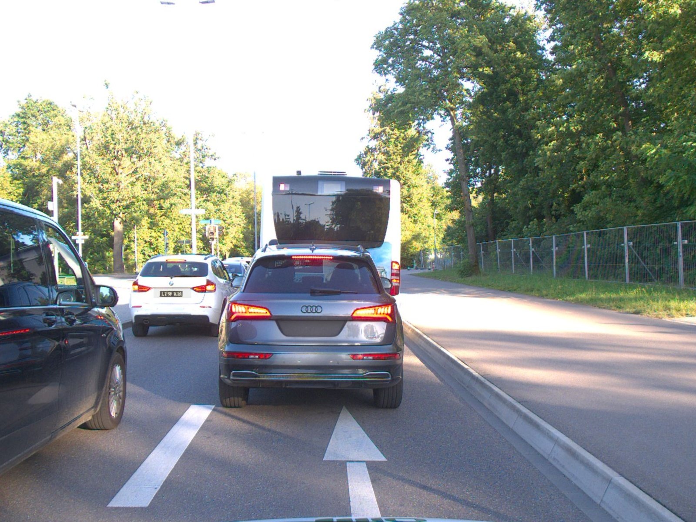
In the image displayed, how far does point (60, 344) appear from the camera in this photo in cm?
490

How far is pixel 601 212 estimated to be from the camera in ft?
83.7

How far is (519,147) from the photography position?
3881 centimetres

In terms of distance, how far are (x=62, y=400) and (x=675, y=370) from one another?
21.6 feet

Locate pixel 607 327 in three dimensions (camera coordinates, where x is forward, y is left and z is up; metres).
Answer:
(12.70, -4.66, -1.13)

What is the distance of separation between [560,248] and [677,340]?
883 inches

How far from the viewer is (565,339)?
11239 mm

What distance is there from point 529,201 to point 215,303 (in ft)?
91.1

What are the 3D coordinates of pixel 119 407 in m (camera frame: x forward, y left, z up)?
(6.28, 2.05, -1.26)

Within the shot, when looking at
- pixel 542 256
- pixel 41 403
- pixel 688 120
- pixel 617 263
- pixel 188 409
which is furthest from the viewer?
pixel 542 256

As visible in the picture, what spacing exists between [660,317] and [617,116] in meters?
16.6

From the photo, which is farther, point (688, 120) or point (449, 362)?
point (688, 120)

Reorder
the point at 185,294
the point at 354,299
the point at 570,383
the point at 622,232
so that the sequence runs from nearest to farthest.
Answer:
1. the point at 354,299
2. the point at 570,383
3. the point at 185,294
4. the point at 622,232

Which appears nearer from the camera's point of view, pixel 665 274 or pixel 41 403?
pixel 41 403

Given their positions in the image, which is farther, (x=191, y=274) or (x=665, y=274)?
(x=665, y=274)

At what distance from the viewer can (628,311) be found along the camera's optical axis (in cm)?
1566

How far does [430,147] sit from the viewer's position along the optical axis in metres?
44.5

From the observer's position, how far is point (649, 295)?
17.7 metres

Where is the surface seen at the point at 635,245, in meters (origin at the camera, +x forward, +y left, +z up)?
(25.91, -10.53, 0.56)

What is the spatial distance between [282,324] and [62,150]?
7799cm

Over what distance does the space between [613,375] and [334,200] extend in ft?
19.4

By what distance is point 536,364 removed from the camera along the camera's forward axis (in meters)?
8.89

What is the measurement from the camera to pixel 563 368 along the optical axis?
8487 millimetres
